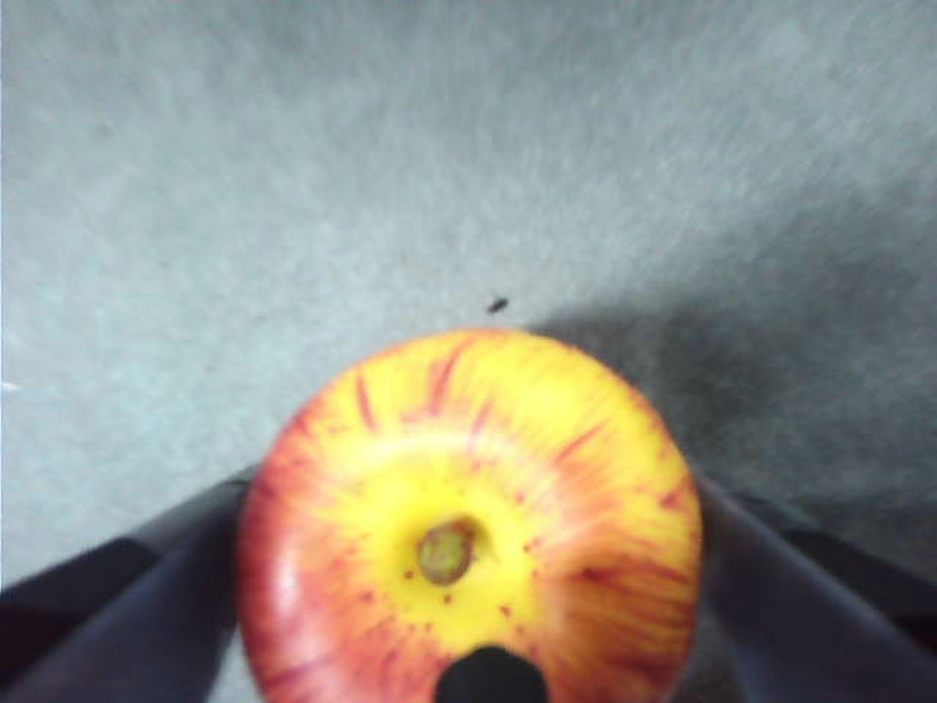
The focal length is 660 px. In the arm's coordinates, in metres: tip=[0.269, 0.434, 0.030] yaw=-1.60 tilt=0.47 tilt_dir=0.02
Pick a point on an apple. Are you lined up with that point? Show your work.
Apple: pixel (476, 491)
Spot straight below the gripper: (479, 477)
Offset right in the image ~ 0.000 m
Offset up in the image ~ 0.003 m
Image right, in the arm's axes = (cos(yaw), sin(yaw)) = (cos(-1.60), sin(-1.60)) = (-0.029, -1.000)
Image up, in the arm's axes = (-sin(yaw), cos(yaw)) = (1.000, -0.029)
Move = offset right * image right + offset up * image up = 0.000 * (-0.029, -1.000) + 0.003 * (1.000, -0.029) = (0.003, 0.000) m
Target = tip + move = (0.269, 0.434) + (0.003, 0.000) = (0.272, 0.434) m
Length of the move = sqrt(0.003**2 + 0.000**2) = 0.003 m
Lined up (within 0.02 m)? 0.003 < 0.02, so yes
